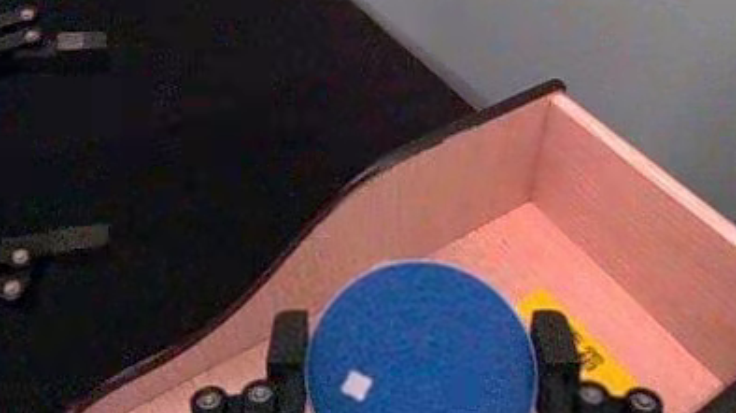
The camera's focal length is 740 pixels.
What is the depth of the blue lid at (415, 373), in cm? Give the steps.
Actual size ≈ 4.7 cm
Edge pixels: (307, 373), (535, 373)
Apparent size = 535 - 307 = 228 px
Distance from the camera = focal length * actual size / apparent size = 740 * 4.7 / 228 = 15.3 cm
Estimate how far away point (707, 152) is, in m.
0.330
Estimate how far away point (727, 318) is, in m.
0.219
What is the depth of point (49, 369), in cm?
32.5
